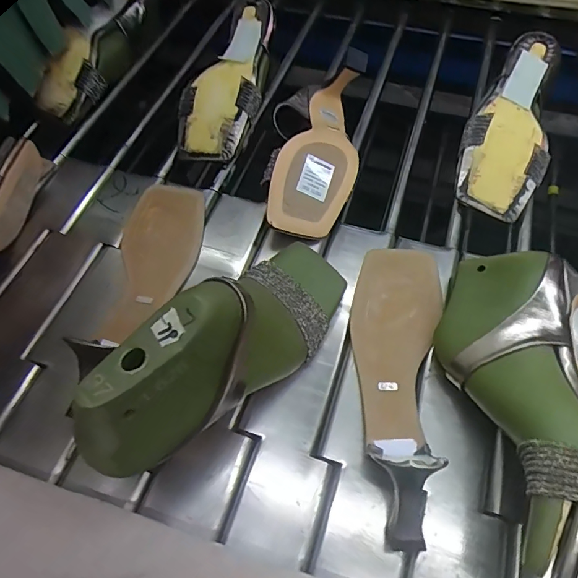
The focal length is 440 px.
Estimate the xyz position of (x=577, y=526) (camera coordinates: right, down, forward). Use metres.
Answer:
(0.157, 0.129, 0.242)

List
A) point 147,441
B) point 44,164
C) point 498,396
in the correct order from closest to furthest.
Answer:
point 147,441, point 498,396, point 44,164

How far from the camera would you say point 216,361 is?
0.27 metres

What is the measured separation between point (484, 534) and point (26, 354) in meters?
0.39

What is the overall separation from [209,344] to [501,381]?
0.21 meters

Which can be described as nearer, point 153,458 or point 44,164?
point 153,458

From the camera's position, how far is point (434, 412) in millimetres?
358

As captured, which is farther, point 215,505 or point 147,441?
point 215,505

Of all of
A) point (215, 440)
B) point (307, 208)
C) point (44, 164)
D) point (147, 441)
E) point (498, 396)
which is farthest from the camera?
point (44, 164)

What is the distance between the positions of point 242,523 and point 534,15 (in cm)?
72.8

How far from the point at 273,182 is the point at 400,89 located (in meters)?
0.51

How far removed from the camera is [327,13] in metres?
0.68

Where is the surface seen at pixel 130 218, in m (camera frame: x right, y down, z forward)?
(-0.161, -0.072, 0.454)

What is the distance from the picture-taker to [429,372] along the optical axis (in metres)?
0.37

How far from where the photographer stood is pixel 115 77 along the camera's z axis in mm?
561

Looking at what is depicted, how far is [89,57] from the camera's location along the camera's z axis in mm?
527

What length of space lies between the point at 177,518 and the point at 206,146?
0.36 m

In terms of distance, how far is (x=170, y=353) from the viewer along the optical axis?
24.5cm

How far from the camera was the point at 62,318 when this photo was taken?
41.6cm

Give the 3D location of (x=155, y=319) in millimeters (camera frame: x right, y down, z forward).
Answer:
(-75, 17, 251)

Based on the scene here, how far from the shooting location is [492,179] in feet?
1.43

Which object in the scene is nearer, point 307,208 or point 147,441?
point 147,441

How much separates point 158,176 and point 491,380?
38.4 cm
